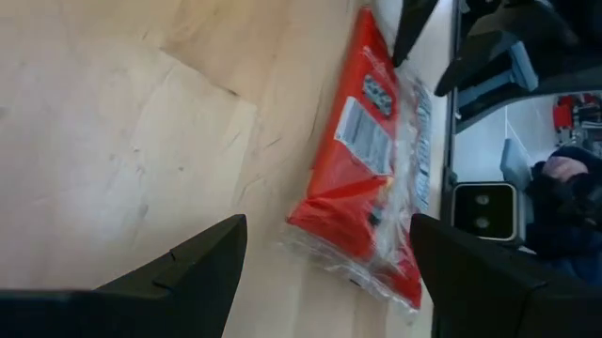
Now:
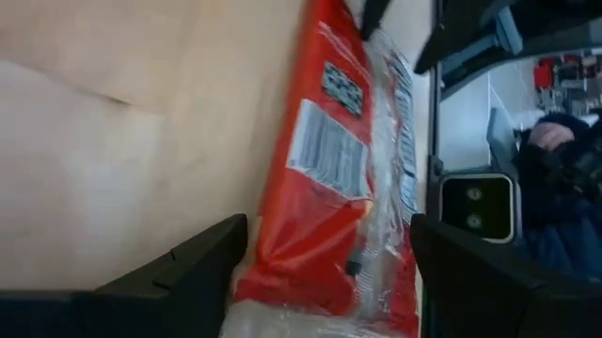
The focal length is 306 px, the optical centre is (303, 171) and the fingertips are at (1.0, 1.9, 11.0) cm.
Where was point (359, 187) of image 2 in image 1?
[384, 167]
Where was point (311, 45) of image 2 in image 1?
[357, 61]
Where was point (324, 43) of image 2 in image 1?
[366, 61]
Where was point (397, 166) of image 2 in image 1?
[414, 163]
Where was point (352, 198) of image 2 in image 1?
[378, 173]
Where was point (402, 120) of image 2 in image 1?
[421, 131]
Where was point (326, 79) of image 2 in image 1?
[366, 86]
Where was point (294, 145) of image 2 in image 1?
[340, 124]
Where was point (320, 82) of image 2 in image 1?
[361, 87]
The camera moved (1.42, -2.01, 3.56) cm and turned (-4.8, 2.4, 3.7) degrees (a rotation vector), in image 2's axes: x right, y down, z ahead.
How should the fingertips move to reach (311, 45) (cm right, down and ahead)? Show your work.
In image 1: (357, 61)
Lens distortion: small
With the camera's turn undone = (357, 61) rotated by (4.8, -2.4, -3.7) degrees = (337, 29)
Parallax in x = 337 − 311 = 26 px
Pixels from centre = 337 − 303 = 34 px
Depth = (focal length × move right − pixels from centre × move ahead) ÷ parallax = (306 × 1.42 − 34 × 3.56) ÷ 26 = (434.52 − 121.04) ÷ 26 = 313.48 ÷ 26 = 12.1 cm
Right of the camera = (x − centre x) × depth ÷ focal length = (311 − 303) × 12.1 ÷ 306 = 0.3 cm
Down from the camera = (y − centre y) × depth ÷ focal length = (45 − 171) × 12.1 ÷ 306 = -5.0 cm
Offset = (right, down, depth) − fingertips = (0.3, -5.0, 12.1) − (1.0, 1.9, 11.0) = (-0.7, -6.9, 1.1) cm
Between the fingers? no
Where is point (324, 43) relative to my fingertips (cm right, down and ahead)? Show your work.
In image 1: (366, 61)
Lens distortion: small
With the camera's turn undone = (366, 61) rotated by (4.8, -2.4, -3.7) degrees = (346, 28)
Parallax in x = 346 − 324 = 22 px
Pixels from centre = 346 − 303 = 43 px
Depth = (focal length × move right − pixels from centre × move ahead) ÷ parallax = (306 × 1.42 − 43 × 3.56) ÷ 22 = (434.52 − 153.08) ÷ 22 = 281.44 ÷ 22 = 12.8 cm
Right of the camera = (x − centre x) × depth ÷ focal length = (324 − 303) × 12.8 ÷ 306 = 0.9 cm
Down from the camera = (y − centre y) × depth ÷ focal length = (43 − 171) × 12.8 ÷ 306 = -5.4 cm
Offset = (right, down, depth) − fingertips = (0.9, -5.4, 12.8) − (1.0, 1.9, 11.0) = (-0.1, -7.3, 1.8) cm
Between the fingers? no
